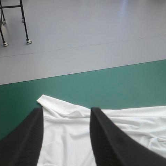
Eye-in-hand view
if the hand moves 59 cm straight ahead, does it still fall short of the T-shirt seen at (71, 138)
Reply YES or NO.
NO

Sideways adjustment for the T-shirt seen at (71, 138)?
right by 16 mm

